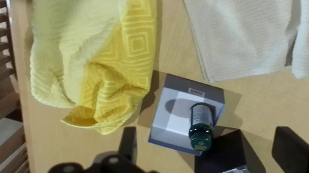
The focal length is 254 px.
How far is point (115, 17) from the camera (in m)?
0.453
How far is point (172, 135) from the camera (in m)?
0.606
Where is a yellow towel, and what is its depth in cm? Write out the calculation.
Pixel: (95, 57)
Edge pixels: (30, 58), (154, 61)
Size in pixels = sqrt((154 - 30)^2 + (61 - 58)^2) = 124 px
Real size: about 23.6 cm
Distance from the camera = focal length * real size / size in pixels = 254 * 23.6 / 124 = 48.3 cm
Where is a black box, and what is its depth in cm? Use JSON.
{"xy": [228, 159], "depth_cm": 53.6}
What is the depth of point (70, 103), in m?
0.573
